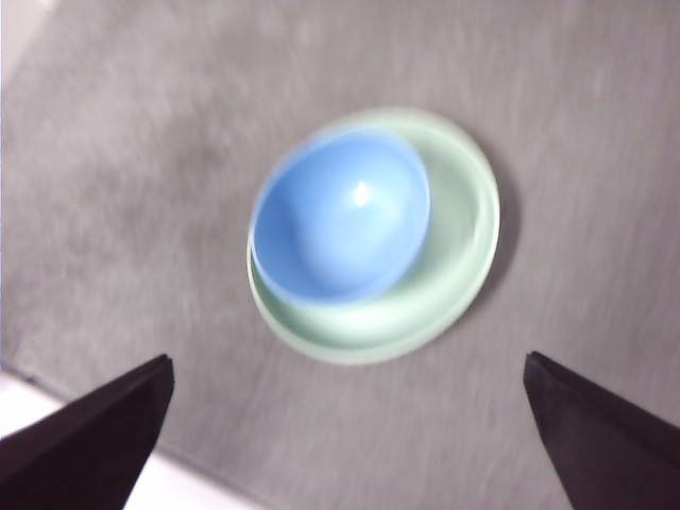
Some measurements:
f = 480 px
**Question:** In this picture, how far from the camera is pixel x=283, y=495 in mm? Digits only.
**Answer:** 334

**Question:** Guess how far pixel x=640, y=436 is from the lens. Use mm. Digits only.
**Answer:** 81

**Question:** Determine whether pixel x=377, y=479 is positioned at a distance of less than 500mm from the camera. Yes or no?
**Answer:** Yes.

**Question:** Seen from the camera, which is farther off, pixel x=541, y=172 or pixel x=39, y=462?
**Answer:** pixel x=541, y=172

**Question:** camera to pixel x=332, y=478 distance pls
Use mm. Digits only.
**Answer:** 325

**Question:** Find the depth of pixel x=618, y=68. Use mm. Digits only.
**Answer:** 350

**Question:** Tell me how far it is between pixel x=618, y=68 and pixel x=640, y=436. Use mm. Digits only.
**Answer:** 349

